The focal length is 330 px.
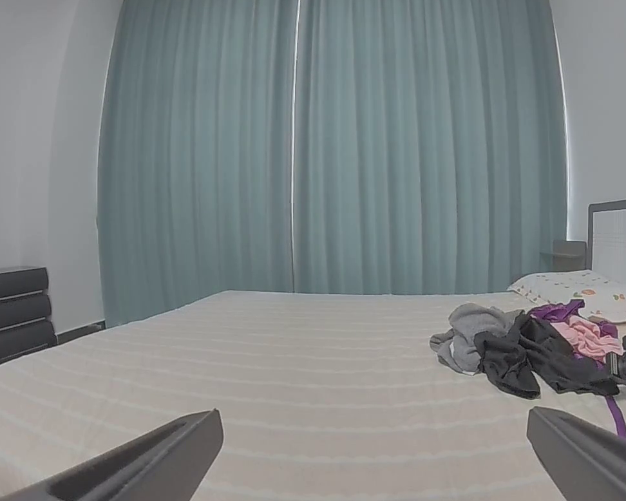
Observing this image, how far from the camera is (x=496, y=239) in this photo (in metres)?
1.79

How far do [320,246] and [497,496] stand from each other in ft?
5.90

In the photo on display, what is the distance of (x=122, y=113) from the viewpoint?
2397mm

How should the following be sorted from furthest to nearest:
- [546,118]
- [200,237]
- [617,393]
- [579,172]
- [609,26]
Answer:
[200,237] > [546,118] > [579,172] > [609,26] > [617,393]

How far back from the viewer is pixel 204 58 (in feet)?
7.20

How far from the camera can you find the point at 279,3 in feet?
6.66

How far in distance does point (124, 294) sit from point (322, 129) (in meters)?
1.92

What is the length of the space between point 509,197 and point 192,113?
85.29 inches

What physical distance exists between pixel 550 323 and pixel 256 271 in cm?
176.5

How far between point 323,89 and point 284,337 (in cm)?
162.2

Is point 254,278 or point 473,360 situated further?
point 254,278

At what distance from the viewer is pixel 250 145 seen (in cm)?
213.5

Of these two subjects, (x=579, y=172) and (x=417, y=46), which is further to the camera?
(x=417, y=46)

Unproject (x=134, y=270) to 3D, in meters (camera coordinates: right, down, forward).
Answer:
(-1.360, 0.143, 2.438)

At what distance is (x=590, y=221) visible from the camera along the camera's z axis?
1.35m

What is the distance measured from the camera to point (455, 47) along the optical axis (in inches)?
69.41

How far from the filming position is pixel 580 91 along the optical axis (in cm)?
138.3

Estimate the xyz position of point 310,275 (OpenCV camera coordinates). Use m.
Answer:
(-0.016, 0.153, 2.087)

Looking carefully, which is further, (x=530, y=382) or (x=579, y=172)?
(x=579, y=172)

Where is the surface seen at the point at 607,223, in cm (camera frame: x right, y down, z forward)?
(137.2, -13.4, 119.5)

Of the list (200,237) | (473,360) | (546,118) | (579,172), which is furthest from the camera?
(200,237)

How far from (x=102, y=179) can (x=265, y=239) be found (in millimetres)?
1498

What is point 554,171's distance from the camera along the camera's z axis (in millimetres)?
1663
